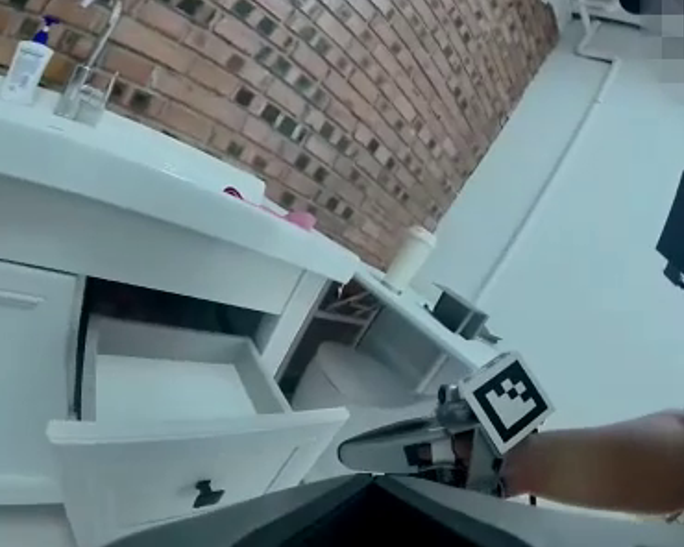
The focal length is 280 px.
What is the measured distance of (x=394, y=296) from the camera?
2.779 feet

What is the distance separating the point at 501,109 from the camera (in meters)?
1.57

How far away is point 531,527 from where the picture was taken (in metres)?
0.04

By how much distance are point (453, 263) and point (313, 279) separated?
1.28 m

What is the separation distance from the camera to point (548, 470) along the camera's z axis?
6.69 inches

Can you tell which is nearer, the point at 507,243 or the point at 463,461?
the point at 463,461

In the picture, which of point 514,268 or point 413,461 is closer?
point 413,461

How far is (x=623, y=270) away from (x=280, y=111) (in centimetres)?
163.1

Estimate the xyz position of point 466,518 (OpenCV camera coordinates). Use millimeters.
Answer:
(34, 67, 53)

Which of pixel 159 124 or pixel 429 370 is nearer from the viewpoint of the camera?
pixel 159 124

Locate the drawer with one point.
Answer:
(187, 420)

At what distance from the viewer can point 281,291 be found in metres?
0.46

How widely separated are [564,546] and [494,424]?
0.16 meters

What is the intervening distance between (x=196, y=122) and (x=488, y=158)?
5.318 ft

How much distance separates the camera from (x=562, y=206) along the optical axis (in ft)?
4.13

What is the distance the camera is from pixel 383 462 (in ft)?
0.66

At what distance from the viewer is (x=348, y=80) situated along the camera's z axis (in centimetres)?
103.2

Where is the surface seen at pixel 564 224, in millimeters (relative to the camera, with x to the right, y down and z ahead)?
(1144, -311, 1226)
